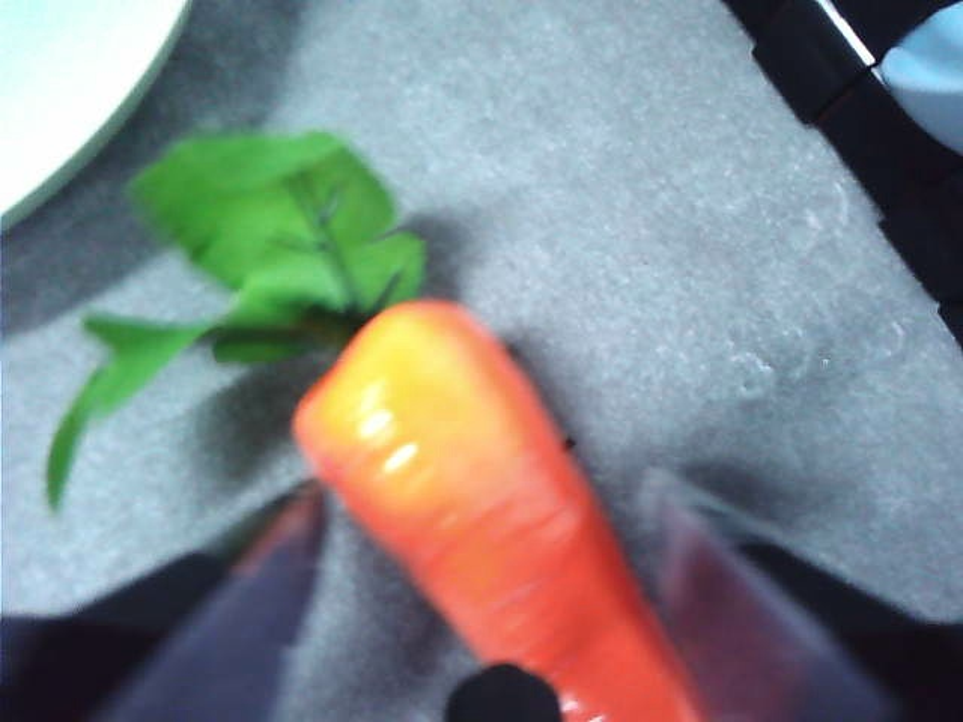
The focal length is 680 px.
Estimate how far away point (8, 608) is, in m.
0.13
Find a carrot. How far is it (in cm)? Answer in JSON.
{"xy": [437, 442], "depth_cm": 11.3}
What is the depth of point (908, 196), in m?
0.16
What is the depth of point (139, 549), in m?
0.14
